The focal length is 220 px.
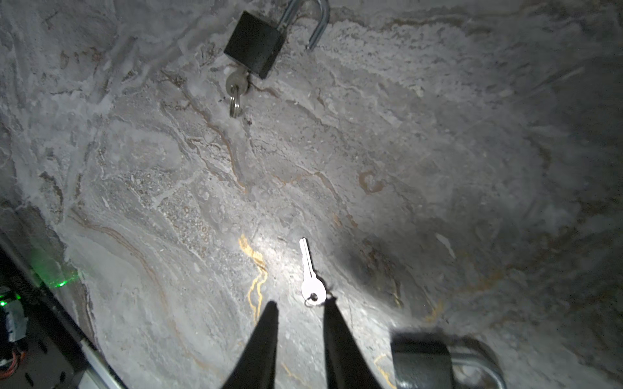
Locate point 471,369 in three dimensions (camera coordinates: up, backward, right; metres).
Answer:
(-0.090, -0.116, 0.091)

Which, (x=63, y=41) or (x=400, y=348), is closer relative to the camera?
(x=400, y=348)

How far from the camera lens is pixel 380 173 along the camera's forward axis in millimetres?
128

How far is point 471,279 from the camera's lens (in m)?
0.12

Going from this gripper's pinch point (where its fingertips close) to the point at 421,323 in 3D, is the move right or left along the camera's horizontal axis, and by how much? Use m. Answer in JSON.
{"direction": "right", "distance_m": 0.069}

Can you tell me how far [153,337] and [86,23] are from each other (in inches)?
10.53

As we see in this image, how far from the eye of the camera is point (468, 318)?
116 millimetres

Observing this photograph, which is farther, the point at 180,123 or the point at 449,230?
the point at 180,123

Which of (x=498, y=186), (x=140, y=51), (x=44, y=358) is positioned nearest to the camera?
(x=498, y=186)

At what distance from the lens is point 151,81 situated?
0.581 feet

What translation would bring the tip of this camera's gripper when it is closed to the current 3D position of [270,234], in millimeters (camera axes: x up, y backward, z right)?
(21, -54, -19)

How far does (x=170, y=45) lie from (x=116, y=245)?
0.16 m

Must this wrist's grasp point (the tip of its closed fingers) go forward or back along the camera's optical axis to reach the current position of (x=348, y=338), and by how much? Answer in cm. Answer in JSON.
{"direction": "back", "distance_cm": 2.4}

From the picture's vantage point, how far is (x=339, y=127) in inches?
5.28

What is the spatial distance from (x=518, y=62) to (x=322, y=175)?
0.367ft

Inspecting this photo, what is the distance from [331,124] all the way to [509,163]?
0.308 ft

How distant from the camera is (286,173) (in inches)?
5.70

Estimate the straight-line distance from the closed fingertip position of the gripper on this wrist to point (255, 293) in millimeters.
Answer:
68

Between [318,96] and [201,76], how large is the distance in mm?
93

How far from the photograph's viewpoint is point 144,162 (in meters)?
0.18

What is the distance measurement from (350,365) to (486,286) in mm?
98

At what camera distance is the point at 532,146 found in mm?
107

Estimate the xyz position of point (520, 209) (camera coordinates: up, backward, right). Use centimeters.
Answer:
(-1.0, -10.9, 11.0)

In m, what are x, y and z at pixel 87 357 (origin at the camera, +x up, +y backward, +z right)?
(-0.145, -0.200, -0.196)

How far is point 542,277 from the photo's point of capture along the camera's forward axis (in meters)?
0.11

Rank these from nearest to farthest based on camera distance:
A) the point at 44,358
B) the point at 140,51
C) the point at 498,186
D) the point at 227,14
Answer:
the point at 498,186
the point at 227,14
the point at 140,51
the point at 44,358

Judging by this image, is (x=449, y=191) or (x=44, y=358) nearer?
(x=449, y=191)
